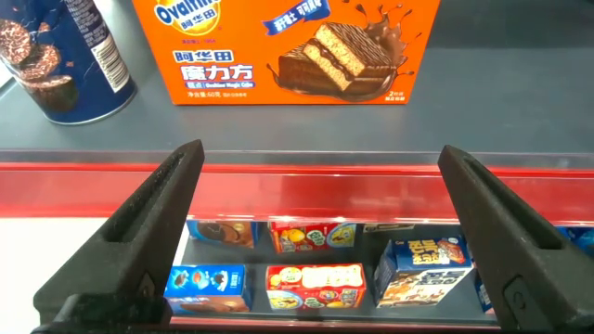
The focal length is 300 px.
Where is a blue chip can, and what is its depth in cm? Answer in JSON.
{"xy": [60, 57], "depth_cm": 18.8}
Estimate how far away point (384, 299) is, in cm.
49.5
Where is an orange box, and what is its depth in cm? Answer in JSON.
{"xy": [273, 51], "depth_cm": 20.1}
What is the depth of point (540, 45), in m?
0.276
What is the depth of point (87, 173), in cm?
19.5
